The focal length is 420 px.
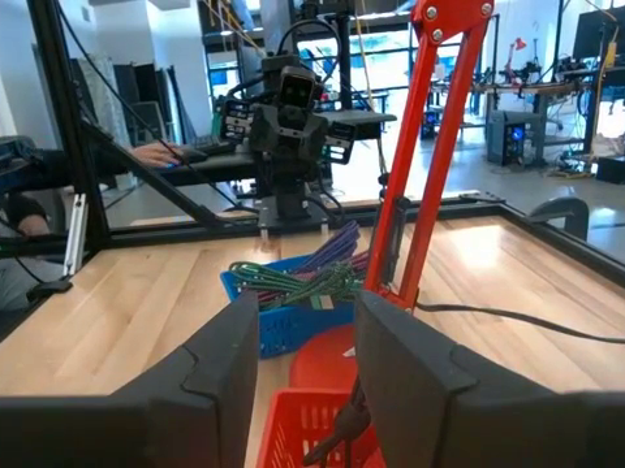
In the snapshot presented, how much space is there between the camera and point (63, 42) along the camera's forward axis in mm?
655

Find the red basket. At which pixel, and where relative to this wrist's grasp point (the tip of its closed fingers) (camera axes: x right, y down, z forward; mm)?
[305,428], offset (-4, 114, 180)

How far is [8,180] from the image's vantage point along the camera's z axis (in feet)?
2.46

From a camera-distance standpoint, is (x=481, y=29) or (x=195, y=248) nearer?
(x=481, y=29)

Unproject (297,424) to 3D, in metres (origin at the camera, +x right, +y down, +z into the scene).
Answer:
(-0.011, 0.131, 0.289)

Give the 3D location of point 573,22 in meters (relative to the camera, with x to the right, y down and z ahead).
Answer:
(2.482, -2.025, 4.317)

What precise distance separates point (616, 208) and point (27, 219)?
3.91m

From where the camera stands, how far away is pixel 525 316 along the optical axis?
1.538ft

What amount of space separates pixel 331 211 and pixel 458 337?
1.371 ft

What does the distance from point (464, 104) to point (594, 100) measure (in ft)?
16.03

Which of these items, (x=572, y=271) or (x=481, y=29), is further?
(x=572, y=271)

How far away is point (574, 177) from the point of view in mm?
4329

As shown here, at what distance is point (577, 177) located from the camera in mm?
4332

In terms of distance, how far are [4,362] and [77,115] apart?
43.6 centimetres

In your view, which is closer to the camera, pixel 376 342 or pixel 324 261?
pixel 376 342

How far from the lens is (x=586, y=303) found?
19.49 inches

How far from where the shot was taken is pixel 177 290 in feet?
1.91

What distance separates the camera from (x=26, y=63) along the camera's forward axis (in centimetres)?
400.0
